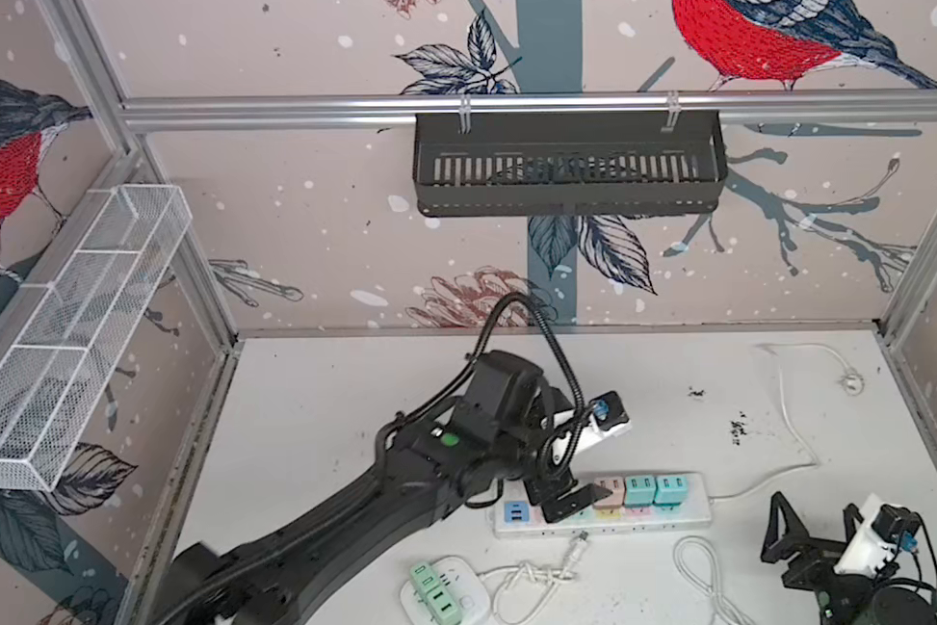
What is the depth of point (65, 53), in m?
0.864
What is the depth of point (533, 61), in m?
0.934
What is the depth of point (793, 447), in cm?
107.6
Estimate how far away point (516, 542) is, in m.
0.967
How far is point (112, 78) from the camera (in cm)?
91.2
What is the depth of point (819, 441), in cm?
108.0
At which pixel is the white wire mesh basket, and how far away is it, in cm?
(52, 356), 77.8 cm
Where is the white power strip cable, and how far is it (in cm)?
(776, 439), 108.3 cm
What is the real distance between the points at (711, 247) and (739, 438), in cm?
32.4
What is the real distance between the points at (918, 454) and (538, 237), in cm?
67.9
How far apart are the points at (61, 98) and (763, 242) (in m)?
1.010
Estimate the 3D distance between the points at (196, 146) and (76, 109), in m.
0.150
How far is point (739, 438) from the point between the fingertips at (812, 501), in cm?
27.0
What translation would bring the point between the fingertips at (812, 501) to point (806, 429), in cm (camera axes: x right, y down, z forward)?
10.5, -6.9, 27.5
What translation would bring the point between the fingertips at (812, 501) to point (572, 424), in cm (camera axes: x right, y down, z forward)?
-28.8, -9.6, -11.5
